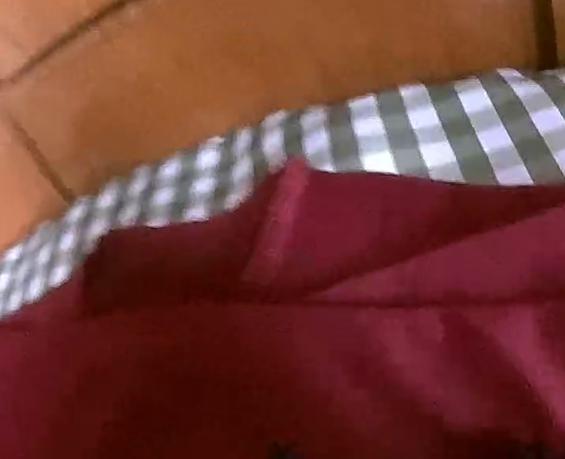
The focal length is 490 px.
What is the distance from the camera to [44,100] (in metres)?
0.361

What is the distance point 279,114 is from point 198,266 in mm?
141

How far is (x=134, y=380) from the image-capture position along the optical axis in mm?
175

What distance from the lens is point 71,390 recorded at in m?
0.188

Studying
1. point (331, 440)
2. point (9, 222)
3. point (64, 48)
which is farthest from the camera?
point (9, 222)

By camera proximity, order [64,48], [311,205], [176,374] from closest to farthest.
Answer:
[176,374] < [311,205] < [64,48]

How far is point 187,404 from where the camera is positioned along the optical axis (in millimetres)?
156

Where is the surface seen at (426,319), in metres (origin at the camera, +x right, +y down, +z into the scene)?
(0.043, 0.027, 0.142)

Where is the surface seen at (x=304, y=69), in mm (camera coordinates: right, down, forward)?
(11, -117, 348)

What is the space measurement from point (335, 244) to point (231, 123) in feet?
0.669

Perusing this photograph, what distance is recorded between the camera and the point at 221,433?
0.467 feet

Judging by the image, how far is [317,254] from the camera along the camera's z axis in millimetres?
201

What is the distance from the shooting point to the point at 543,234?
0.154 metres

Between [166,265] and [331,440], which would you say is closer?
[331,440]

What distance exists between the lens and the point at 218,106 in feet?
1.204

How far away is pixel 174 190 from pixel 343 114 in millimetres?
124

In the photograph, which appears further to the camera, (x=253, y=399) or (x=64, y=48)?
(x=64, y=48)

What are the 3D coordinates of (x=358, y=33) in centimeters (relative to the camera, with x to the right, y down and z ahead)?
(4.5, -14.0, 32.8)

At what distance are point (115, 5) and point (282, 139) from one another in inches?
6.58

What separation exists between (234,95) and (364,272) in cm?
22.6

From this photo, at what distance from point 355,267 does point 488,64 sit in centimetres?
23.1

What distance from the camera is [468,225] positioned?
0.590ft

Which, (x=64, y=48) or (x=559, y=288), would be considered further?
(x=64, y=48)
